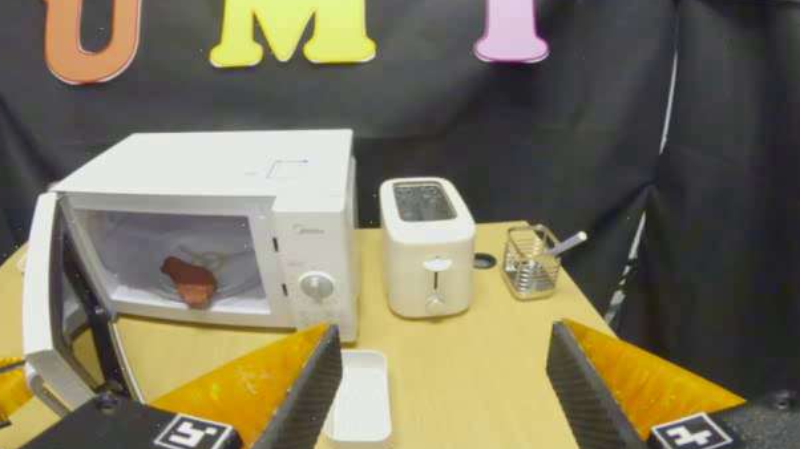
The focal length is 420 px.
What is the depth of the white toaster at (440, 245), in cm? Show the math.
Physical size: about 12.2 cm
Edge pixels: (384, 249), (473, 244)
Size in the image = sqrt((473 - 384)^2 + (249 - 244)^2) = 89 px
Depth = focal length * physical size / size in the image = 420 * 12.2 / 89 = 57.6 cm
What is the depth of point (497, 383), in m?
0.479
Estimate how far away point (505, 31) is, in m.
0.881
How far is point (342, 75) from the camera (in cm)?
87.9
